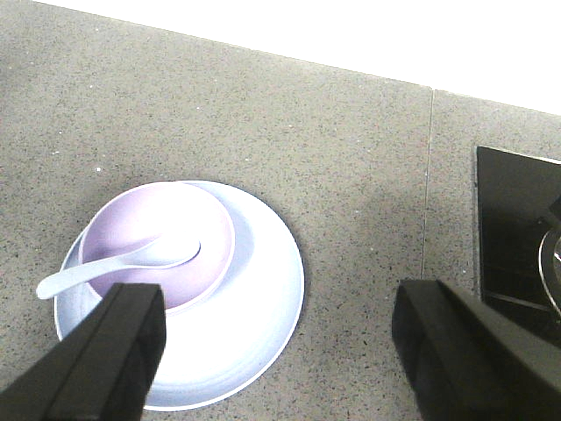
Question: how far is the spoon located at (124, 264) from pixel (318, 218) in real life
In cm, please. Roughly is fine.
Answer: Around 21 cm

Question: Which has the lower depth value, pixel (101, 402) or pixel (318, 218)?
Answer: Pixel (101, 402)

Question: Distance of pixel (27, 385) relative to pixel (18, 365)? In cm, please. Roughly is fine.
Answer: Around 37 cm

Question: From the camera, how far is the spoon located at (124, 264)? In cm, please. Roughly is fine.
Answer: Around 38 cm

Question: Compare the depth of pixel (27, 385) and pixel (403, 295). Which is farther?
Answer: Pixel (403, 295)

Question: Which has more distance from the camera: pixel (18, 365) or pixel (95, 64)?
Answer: Pixel (95, 64)

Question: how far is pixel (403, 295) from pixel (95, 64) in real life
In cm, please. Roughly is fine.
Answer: Around 61 cm

